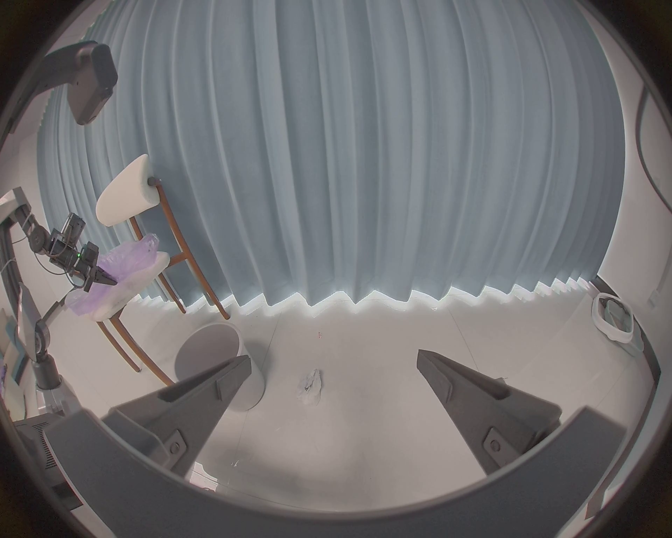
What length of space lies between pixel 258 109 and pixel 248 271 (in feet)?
2.482

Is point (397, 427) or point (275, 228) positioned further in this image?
point (275, 228)

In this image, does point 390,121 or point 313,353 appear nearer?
point 390,121

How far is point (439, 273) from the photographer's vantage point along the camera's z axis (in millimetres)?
852

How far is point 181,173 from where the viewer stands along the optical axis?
0.574m

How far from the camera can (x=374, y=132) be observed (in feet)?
1.758

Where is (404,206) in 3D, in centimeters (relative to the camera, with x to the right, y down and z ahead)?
(26.6, -24.3, 65.3)

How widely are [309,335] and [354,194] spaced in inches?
24.54

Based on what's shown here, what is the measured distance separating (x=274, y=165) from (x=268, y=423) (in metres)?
0.908

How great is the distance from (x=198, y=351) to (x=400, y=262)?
878mm

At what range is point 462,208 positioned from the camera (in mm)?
614

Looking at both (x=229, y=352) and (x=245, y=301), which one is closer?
(x=229, y=352)

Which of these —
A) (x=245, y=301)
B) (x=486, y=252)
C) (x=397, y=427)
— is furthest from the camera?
(x=245, y=301)

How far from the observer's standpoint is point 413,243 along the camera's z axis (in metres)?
0.711

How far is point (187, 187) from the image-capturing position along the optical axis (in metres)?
0.620

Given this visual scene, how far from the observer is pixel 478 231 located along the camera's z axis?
652 mm

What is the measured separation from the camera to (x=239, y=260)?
881 mm

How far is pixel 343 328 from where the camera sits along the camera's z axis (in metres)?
0.826

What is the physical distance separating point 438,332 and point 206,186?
1.225m

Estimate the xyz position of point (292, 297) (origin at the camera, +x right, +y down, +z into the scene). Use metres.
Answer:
(-0.253, 0.164, 1.051)

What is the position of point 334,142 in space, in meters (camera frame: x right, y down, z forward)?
(-0.005, -0.448, 0.560)

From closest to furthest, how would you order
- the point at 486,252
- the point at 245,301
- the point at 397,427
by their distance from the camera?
1. the point at 397,427
2. the point at 486,252
3. the point at 245,301

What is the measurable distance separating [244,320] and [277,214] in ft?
1.930
